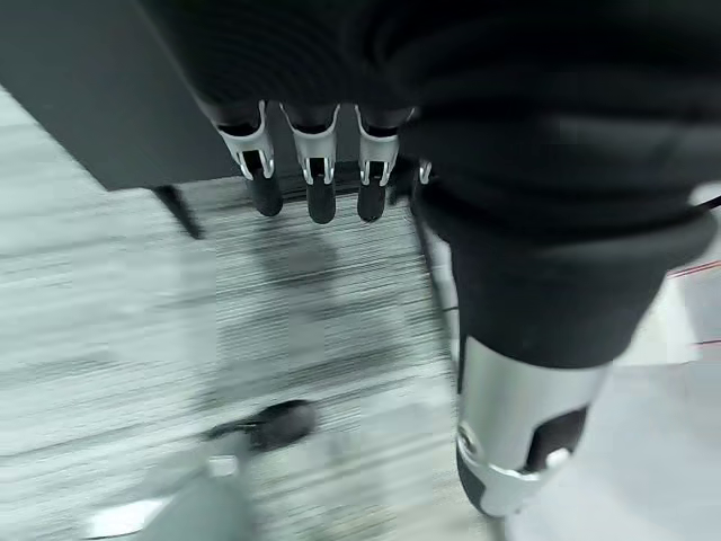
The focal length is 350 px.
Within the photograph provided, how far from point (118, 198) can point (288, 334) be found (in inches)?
16.13

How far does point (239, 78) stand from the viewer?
0.07 m

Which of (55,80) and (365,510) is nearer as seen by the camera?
(55,80)

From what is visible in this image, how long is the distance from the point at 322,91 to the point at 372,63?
1.4cm

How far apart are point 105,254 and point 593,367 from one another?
776 millimetres

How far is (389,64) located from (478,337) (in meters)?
0.05

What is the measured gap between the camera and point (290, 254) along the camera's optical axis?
2.207 feet

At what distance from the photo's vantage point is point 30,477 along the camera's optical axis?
55.6 cm

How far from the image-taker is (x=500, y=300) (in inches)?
2.42

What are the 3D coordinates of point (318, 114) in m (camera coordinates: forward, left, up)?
(0.128, 0.018, 0.064)

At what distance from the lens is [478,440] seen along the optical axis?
0.07 m

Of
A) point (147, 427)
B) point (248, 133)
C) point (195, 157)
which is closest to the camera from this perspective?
point (248, 133)

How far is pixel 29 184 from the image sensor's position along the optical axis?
25.73 inches

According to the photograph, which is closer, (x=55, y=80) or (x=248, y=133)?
(x=248, y=133)

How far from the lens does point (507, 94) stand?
48 millimetres

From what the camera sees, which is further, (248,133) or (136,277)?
(136,277)

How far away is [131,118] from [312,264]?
0.40 meters

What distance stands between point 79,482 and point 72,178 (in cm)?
53.7

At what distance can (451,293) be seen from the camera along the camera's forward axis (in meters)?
0.68

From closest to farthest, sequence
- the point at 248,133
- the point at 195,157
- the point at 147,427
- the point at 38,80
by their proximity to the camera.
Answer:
1. the point at 248,133
2. the point at 38,80
3. the point at 195,157
4. the point at 147,427

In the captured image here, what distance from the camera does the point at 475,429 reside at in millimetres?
74

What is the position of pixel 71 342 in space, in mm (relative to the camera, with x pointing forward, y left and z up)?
(602, 505, -86)

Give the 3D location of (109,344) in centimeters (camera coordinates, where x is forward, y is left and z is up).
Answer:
(60.8, 44.3, -9.1)
